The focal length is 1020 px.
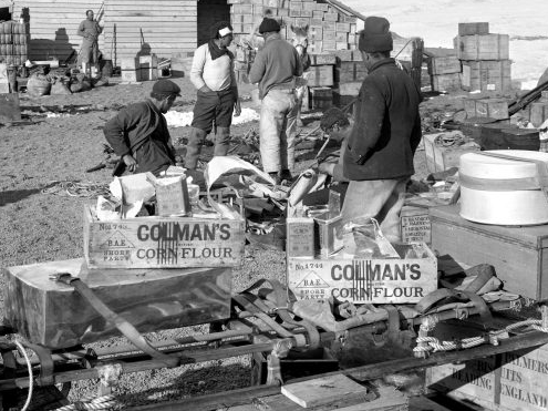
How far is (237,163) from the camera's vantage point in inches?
389

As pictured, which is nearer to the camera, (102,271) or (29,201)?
(102,271)

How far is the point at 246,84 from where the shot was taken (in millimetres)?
22402

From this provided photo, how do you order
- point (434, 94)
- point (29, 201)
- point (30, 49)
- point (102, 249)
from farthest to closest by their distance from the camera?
point (30, 49) > point (434, 94) > point (29, 201) > point (102, 249)

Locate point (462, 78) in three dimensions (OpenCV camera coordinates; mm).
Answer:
(3775, -2566, 20767)

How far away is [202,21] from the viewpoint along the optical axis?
2753 centimetres

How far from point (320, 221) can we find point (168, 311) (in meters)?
1.35

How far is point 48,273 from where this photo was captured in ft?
16.4

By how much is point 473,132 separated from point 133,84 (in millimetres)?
11766

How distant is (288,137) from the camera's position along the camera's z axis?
37.8 feet

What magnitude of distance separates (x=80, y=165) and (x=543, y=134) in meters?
6.21

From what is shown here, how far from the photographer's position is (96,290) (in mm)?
4799

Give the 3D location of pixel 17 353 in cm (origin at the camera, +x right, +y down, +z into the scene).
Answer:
(-114, 66, 454)

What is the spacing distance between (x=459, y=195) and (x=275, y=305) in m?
1.43

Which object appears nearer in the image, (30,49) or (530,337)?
(530,337)

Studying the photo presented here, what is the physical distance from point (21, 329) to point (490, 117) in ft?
38.7

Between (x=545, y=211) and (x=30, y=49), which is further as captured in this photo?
(x=30, y=49)

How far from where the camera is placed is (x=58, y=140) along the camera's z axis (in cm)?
1584

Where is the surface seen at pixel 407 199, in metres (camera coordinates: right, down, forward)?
(1.02, -0.05, 7.92)

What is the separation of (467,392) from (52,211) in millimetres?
6223

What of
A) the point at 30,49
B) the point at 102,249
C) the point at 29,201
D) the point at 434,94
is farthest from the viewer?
the point at 30,49

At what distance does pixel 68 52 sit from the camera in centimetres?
2711

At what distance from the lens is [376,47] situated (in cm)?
674
